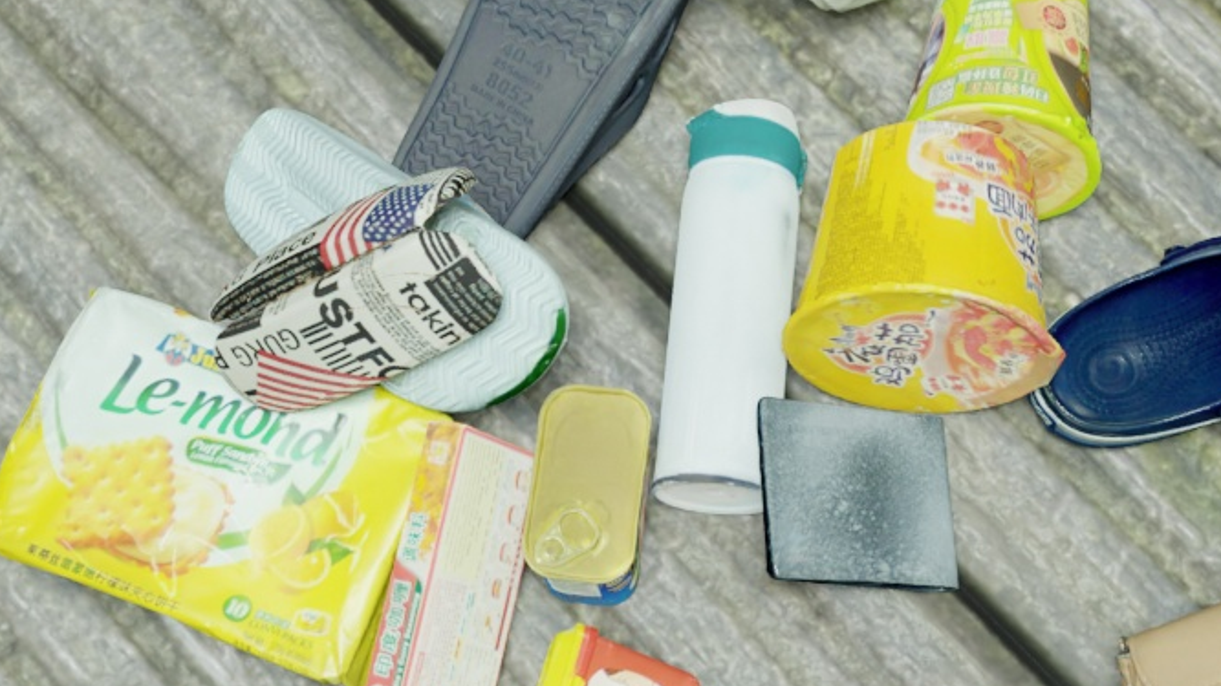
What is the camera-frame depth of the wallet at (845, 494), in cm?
87.5
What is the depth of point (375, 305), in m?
0.801
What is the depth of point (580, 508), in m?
0.850
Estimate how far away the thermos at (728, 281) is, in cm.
90.9
